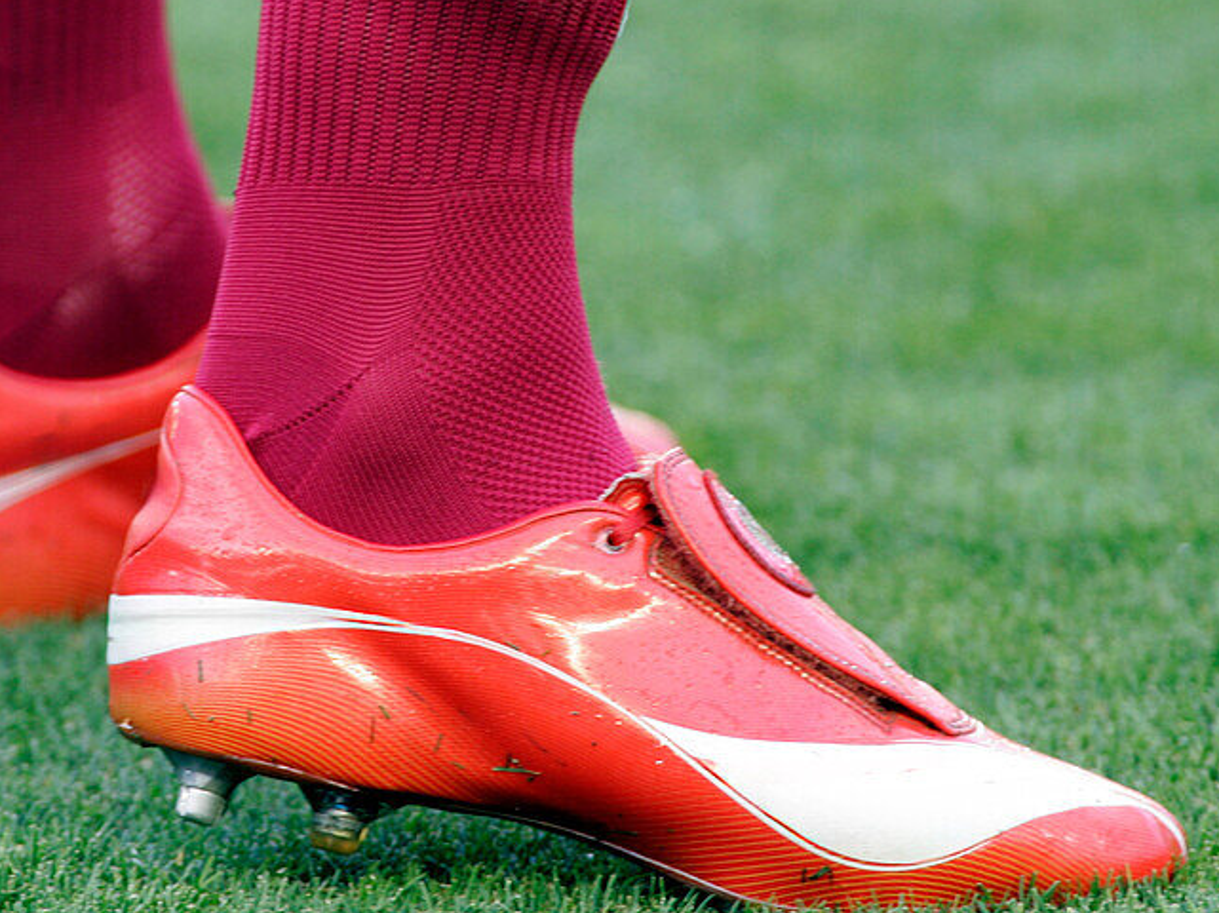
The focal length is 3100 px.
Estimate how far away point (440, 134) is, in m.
0.791
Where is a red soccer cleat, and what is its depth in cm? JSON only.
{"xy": [586, 693], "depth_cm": 77.6}
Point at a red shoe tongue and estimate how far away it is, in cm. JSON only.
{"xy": [780, 588], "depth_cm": 79.9}
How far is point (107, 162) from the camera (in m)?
1.007
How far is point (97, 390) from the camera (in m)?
0.999
